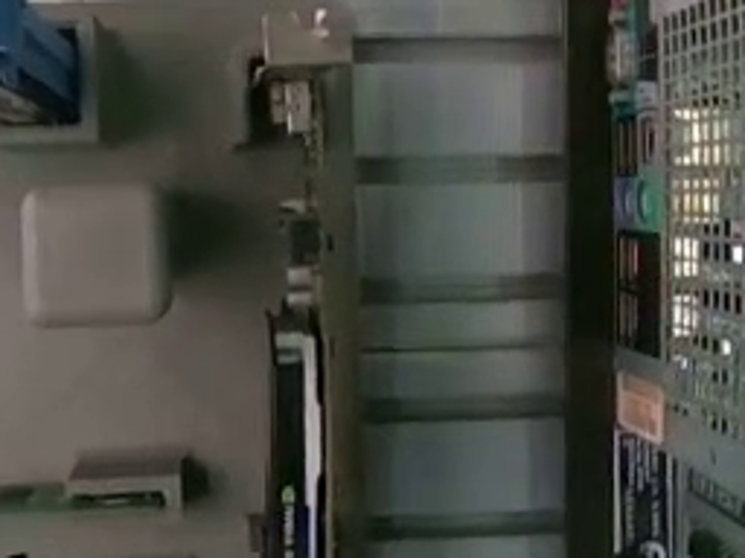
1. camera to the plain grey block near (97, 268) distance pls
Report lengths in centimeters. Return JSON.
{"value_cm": 23.1}
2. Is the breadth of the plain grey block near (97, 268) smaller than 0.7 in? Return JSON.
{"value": false}
